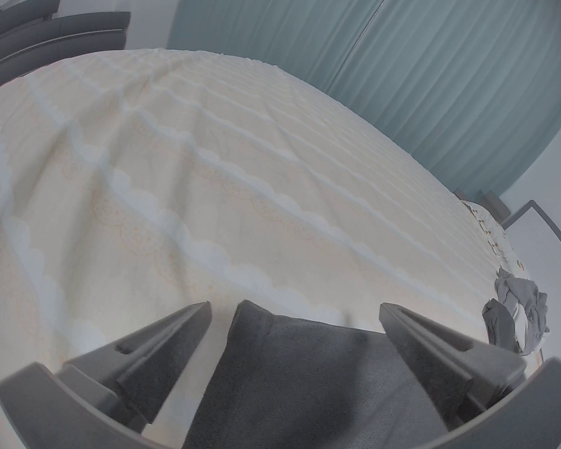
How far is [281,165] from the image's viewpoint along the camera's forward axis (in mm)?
197

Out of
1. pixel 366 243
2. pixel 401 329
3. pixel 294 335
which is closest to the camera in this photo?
pixel 401 329

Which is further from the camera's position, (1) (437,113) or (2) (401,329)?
(1) (437,113)

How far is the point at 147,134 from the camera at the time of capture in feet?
0.459

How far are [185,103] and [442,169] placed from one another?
1702 millimetres

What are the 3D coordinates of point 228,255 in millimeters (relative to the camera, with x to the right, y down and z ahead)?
(-32, 19, 112)

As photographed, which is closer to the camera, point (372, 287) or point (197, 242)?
point (197, 242)

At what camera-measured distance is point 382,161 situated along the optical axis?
0.419m

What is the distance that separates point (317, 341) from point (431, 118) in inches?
61.75

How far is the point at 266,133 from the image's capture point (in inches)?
9.16

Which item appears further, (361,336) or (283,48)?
(283,48)

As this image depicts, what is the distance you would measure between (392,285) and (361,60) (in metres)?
1.427

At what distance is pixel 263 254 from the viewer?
0.122m

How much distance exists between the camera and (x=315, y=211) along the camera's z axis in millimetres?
172

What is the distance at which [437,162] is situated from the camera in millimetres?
1111

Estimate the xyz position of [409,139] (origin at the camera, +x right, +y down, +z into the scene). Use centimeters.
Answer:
(94.5, -62.1, 110.1)

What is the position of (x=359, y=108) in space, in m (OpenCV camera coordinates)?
(0.550, -0.821, 1.107)

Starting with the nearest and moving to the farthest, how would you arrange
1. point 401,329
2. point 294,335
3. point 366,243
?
point 401,329, point 294,335, point 366,243

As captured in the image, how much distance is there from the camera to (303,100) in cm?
47.8

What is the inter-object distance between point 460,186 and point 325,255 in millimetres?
1805

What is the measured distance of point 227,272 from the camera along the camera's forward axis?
0.105 metres

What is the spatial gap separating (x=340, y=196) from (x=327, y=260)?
97 millimetres

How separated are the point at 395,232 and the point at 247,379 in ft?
0.754
